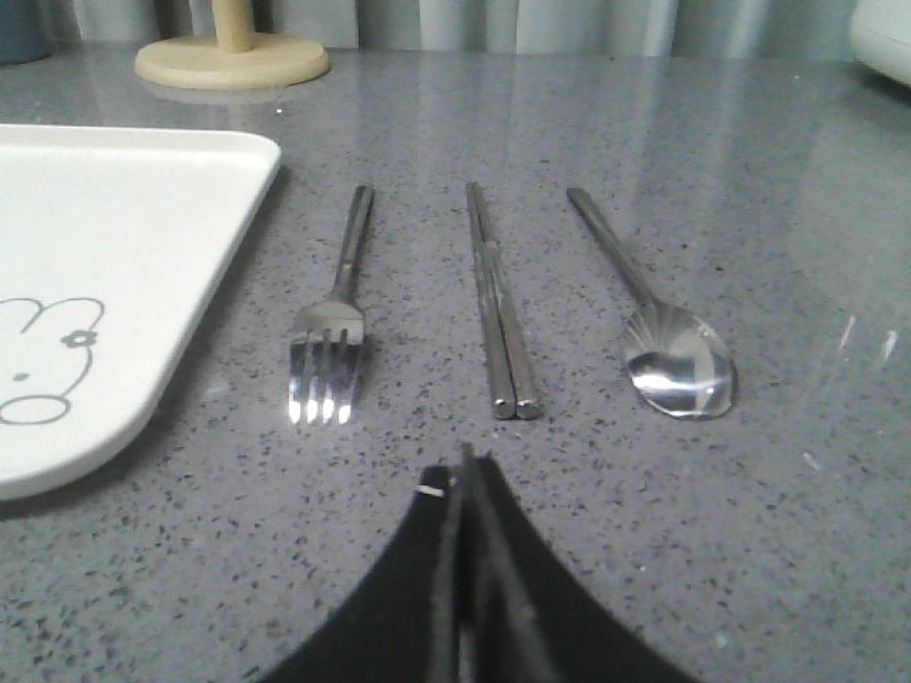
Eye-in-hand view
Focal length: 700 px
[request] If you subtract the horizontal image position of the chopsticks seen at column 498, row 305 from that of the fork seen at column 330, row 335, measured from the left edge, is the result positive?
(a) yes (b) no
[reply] (b)
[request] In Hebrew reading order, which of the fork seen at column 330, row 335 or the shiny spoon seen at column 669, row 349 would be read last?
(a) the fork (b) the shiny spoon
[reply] (a)
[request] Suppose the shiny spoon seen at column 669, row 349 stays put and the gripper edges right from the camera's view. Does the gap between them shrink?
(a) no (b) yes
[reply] (b)
